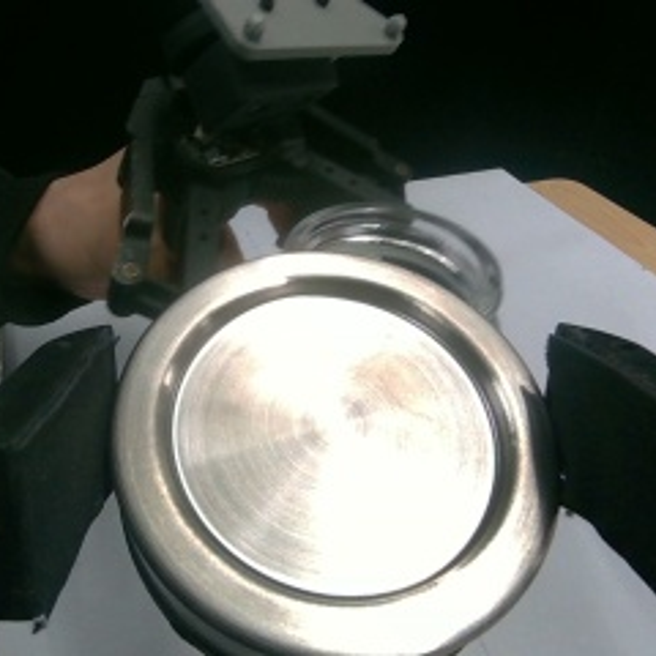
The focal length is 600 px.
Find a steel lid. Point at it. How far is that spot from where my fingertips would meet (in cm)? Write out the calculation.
Where the fingertips would meet: at (324, 362), depth: about 11.2 cm
Steel lid: at (332, 452), depth: about 8.2 cm
Ahead = object depth - fingertip depth = 8.2 - 11.2 = -3.0 cm
Right of the fingertips: about -0.1 cm
Down from the fingertips: about 1.1 cm
Straight-line distance = sqrt(ahead^2 + right^2 + down^2) = sqrt((-3.0)^2 + (-0.1)^2 + 1.1^2) = 3.2 cm
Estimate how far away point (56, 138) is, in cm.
88.1
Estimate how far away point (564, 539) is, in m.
0.29
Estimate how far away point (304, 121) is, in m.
0.22
